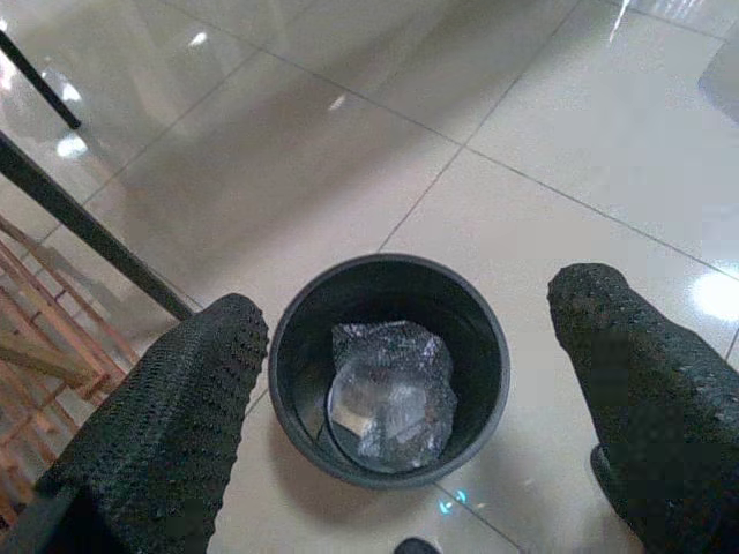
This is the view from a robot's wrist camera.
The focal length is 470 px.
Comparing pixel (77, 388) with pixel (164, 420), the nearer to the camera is pixel (164, 420).
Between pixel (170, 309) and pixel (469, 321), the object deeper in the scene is pixel (170, 309).
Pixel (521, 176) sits 87 centimeters from the camera.
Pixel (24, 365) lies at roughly 40 centimeters from the camera.
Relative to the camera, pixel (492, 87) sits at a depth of 95 centimeters.
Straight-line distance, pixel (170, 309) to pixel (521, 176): 64 centimeters.
